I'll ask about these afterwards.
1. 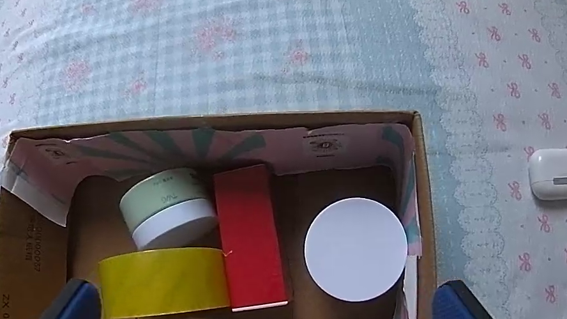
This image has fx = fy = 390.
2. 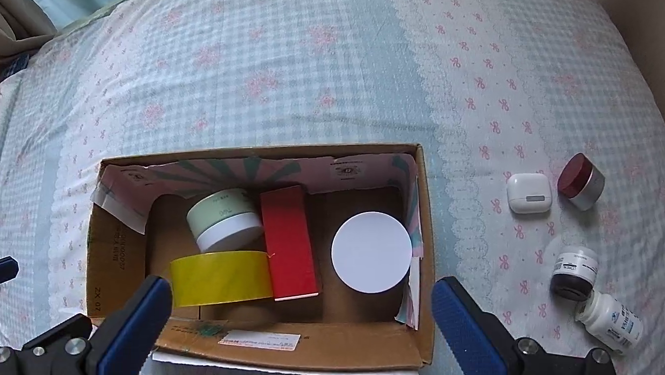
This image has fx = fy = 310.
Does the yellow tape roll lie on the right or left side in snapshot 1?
Left.

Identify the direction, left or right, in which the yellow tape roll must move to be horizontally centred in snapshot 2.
Right.

